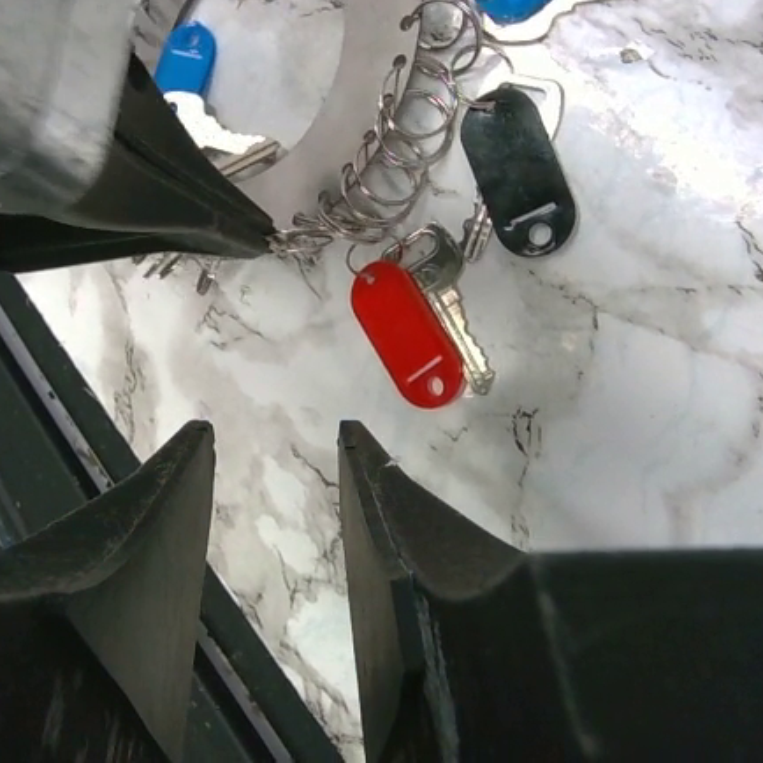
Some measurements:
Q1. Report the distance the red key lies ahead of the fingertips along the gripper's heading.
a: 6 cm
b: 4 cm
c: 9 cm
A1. a

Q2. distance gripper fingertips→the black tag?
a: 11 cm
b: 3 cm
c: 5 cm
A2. a

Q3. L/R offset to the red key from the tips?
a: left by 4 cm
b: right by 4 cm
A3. b

